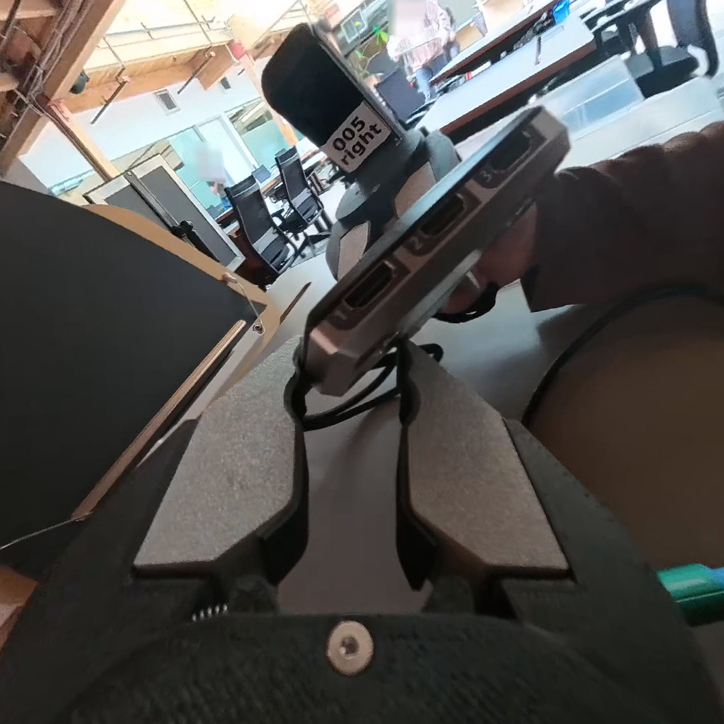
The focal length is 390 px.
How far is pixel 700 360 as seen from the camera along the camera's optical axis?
22.5 cm

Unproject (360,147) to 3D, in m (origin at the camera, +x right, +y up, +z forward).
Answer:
(-0.002, 0.142, 0.263)

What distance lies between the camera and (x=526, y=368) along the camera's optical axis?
29.0cm

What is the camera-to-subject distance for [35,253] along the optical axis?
1.131 feet

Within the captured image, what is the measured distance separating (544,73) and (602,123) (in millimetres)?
1219

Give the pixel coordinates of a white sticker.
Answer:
(359,142)

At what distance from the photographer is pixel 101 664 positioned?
0.049 m

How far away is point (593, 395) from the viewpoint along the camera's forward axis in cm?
24.3

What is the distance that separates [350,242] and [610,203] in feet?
0.562

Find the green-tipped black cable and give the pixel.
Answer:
(700,595)

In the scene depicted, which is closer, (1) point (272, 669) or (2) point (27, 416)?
(1) point (272, 669)

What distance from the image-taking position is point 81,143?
502.3 centimetres

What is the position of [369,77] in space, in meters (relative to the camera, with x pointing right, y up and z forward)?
(0.084, 3.364, 4.761)

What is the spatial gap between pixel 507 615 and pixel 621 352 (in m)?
0.251

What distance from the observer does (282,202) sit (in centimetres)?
419.7

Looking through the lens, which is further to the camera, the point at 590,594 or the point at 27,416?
the point at 27,416

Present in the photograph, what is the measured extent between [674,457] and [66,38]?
20.979ft

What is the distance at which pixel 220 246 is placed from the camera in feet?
3.356
